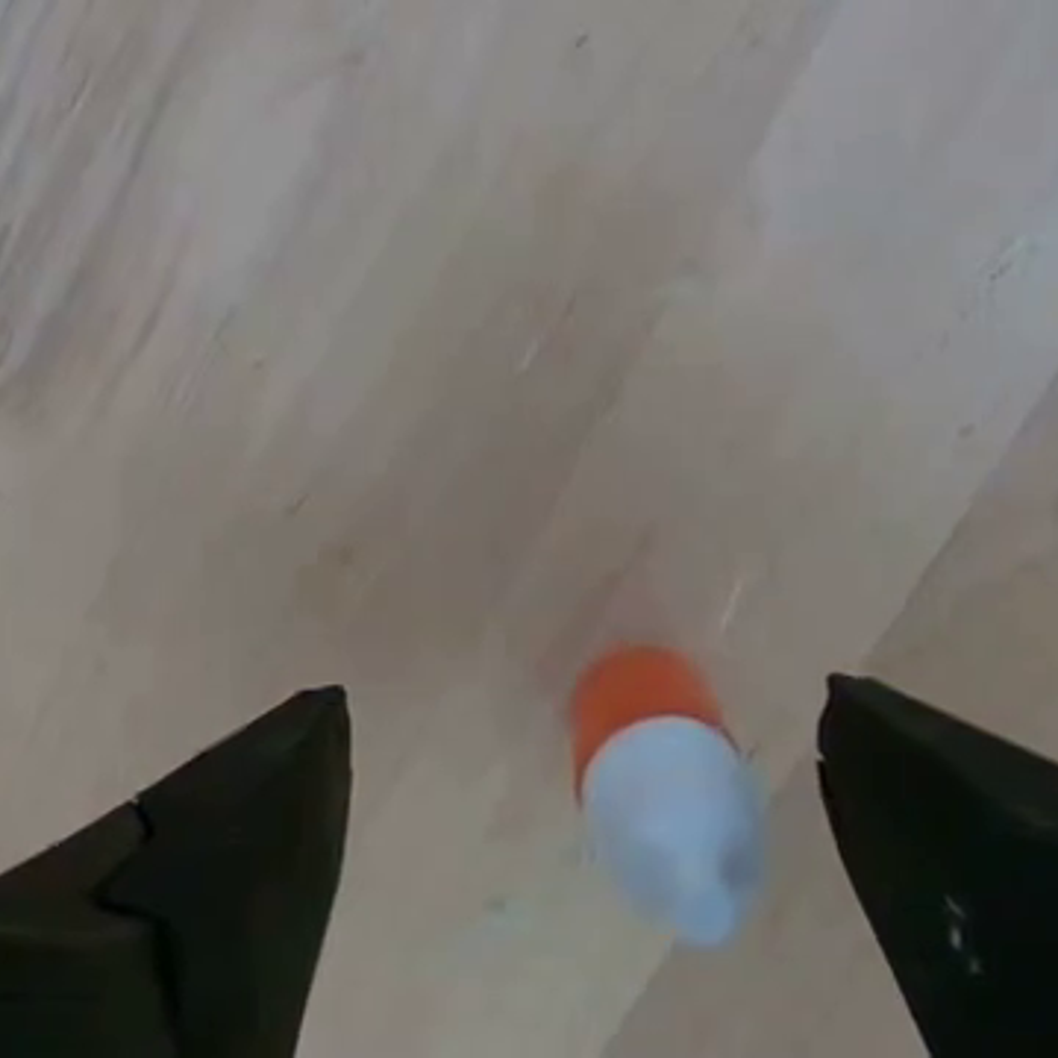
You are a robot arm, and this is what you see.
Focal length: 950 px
What does the white-capped orange bottle measure across?
18 mm
Find the distance between the white-capped orange bottle and the camera.
A: 101 mm B: 56 mm
A
